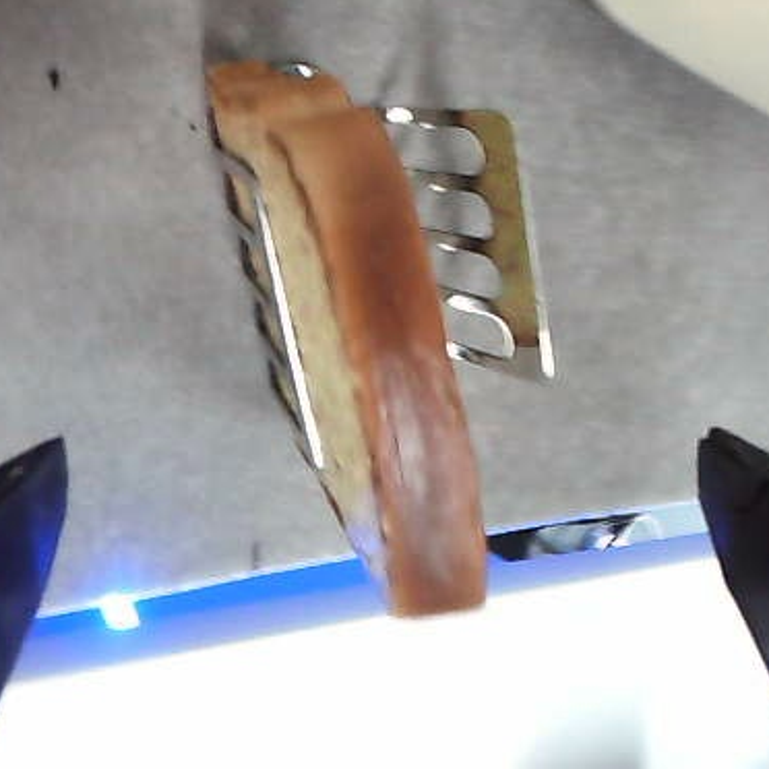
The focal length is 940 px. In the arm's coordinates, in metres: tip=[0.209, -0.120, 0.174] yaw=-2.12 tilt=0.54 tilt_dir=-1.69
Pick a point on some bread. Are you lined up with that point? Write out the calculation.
Bread: pixel (400, 480)
Where the gripper would land: (110, 307)
Gap right in the image ≈ 0.018 m
Gap up in the image ≈ -0.010 m
Image right, in the arm's axes = (cos(yaw), sin(yaw)) = (cos(-2.12), sin(-2.12)) = (-0.522, -0.853)
Image up, in the arm's axes = (-sin(yaw), cos(yaw)) = (0.853, -0.522)
Move = gap right × image right + gap up × image up = 0.018 × (-0.522, -0.853) + (-0.010) × (0.853, -0.522) = (-0.018, -0.010) m
Target = tip + move = (0.209, -0.120) + (-0.018, -0.010) = (0.191, -0.130) m
Distance to move = √((-0.018)² + (-0.010)²) = 0.021 m
Lined up (within 0.02 m)? 0.021 ≥ 0.02, so no
